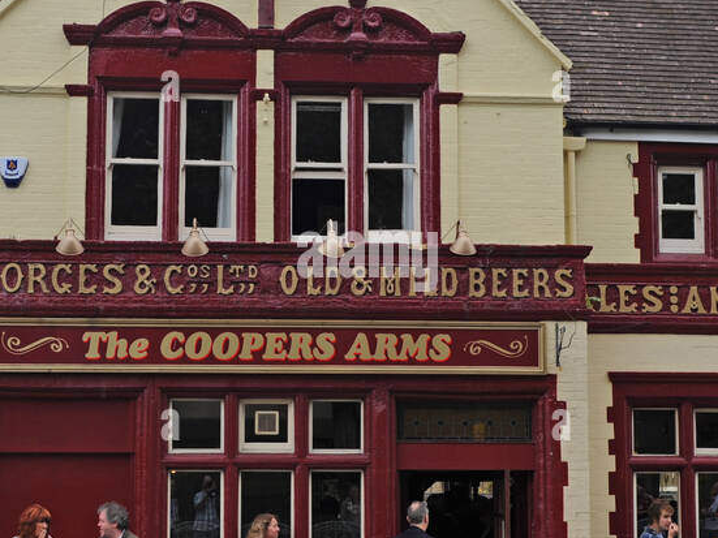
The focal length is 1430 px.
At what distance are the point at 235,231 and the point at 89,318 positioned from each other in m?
1.79

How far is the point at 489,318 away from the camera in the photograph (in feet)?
46.8

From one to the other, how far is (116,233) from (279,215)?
5.52 ft

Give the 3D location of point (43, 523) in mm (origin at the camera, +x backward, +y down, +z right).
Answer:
(-13100, 2343, -2908)

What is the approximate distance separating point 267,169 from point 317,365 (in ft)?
6.96

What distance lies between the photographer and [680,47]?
17.4m

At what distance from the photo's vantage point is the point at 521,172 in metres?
15.1

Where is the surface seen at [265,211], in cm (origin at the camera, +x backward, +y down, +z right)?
(-1469, -59, -96)

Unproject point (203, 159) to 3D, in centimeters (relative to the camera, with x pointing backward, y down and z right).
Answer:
(-1494, -114, -162)

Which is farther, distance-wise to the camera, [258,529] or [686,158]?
[686,158]

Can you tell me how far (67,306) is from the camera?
13.8 meters

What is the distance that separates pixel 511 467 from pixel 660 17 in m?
6.57

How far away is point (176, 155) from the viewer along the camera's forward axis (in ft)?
48.6

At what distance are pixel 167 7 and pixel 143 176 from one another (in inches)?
69.2

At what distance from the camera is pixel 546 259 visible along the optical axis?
1442 cm

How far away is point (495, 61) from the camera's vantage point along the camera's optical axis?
50.0 feet

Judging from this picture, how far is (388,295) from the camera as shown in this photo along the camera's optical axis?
1422 cm

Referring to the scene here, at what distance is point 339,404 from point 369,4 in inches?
167

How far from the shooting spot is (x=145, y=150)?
1491 centimetres

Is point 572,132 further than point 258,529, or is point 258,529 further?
point 572,132
